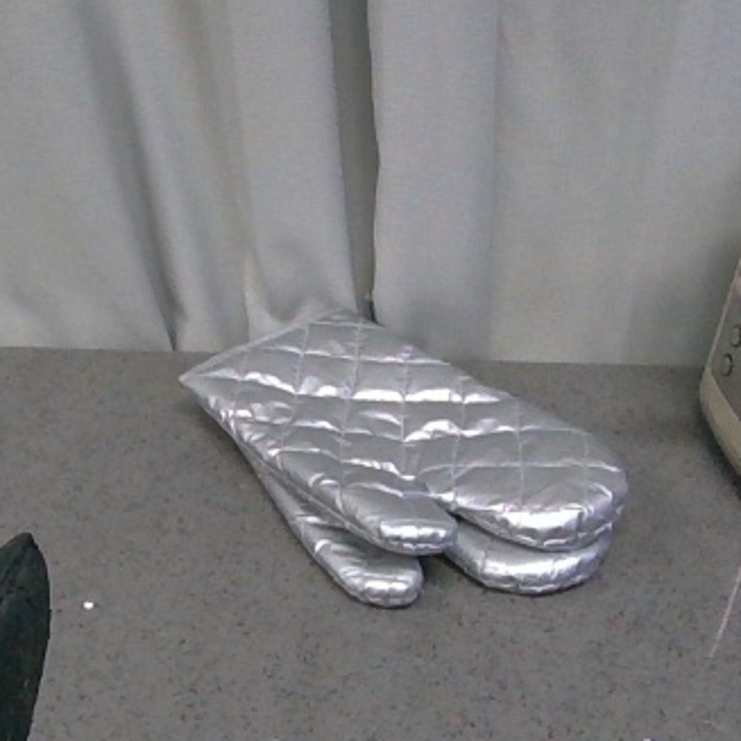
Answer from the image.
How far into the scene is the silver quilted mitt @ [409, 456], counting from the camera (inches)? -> 21.4 in
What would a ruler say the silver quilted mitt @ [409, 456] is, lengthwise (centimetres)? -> 28.0 cm
